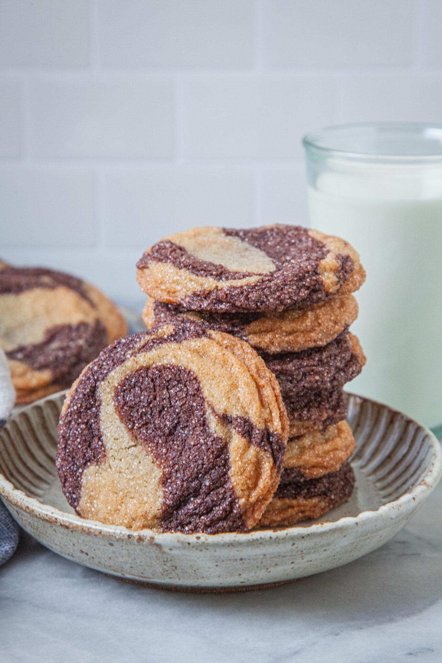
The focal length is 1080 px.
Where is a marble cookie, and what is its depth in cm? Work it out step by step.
Pixel: (174, 433)
Opposite edges: (59, 451), (286, 416)
Size in the image = sqrt((286 - 59)^2 + (451 - 416)^2) = 230 px
True size: about 8.3 cm
Depth = focal length * true size / size in the image = 1080 * 8.3 / 230 = 39.0 cm
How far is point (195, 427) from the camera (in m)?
0.389
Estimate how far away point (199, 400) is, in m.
0.391
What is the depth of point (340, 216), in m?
0.510
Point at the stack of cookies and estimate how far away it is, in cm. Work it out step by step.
Pixel: (283, 331)
Opposite edges: (224, 230), (349, 495)
Size in the image = sqrt((349 - 224)^2 + (495 - 230)^2) = 293 px
True size: about 11.3 cm
Depth = focal length * true size / size in the image = 1080 * 11.3 / 293 = 41.7 cm
